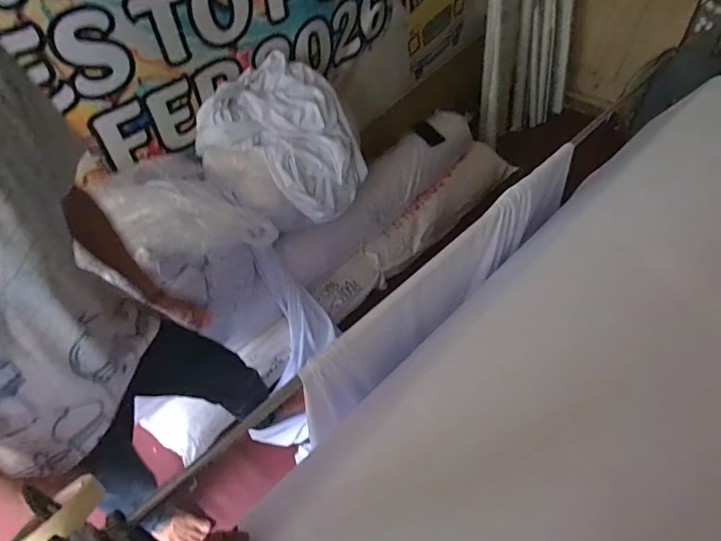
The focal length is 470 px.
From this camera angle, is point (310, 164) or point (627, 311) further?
point (310, 164)

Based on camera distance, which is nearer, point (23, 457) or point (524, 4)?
point (23, 457)

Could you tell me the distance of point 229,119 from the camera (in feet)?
4.549

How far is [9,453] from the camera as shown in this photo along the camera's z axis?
2.340 ft

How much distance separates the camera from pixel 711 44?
1.449m

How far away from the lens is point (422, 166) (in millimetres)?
1958

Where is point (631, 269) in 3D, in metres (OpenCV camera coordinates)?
(0.594, -0.002, 1.036)

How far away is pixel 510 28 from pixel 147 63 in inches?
68.18

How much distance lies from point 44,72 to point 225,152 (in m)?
0.474

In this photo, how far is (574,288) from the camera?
1.097 meters

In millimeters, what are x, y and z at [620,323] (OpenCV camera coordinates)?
(571, 116, 1034)

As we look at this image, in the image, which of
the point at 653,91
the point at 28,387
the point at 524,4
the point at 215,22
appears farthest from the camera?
the point at 524,4

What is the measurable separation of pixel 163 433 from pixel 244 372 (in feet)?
1.653

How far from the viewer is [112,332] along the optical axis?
0.788m

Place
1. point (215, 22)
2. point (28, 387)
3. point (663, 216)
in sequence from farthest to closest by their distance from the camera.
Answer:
1. point (215, 22)
2. point (663, 216)
3. point (28, 387)

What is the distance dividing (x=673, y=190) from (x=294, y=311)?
3.613 ft

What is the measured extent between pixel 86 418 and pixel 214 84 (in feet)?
3.514

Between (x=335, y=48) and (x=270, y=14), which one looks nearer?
(x=270, y=14)

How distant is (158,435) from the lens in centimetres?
148.0

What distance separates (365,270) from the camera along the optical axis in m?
1.818

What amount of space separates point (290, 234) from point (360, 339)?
0.747 metres

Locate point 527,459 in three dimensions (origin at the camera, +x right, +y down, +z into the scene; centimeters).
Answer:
(25.3, 28.6, 71.2)

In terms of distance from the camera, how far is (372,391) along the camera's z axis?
101.6 cm
